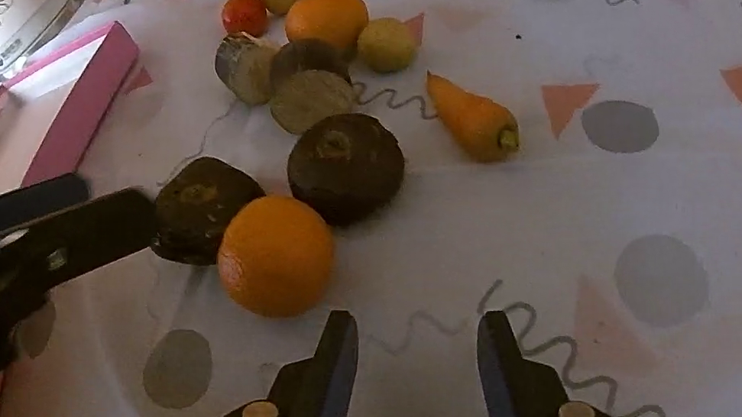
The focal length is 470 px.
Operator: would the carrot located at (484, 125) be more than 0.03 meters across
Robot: No
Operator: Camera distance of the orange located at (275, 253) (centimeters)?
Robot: Approximately 13.0 centimeters.
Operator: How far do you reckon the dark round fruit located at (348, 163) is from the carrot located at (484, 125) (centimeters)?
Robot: ~4.8 centimeters
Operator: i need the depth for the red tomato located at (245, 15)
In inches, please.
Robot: Close to 9.6 inches.
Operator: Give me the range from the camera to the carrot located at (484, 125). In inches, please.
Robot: Approximately 6.3 inches.
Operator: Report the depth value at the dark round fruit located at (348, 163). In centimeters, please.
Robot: The dark round fruit located at (348, 163) sits about 15.7 centimeters away.
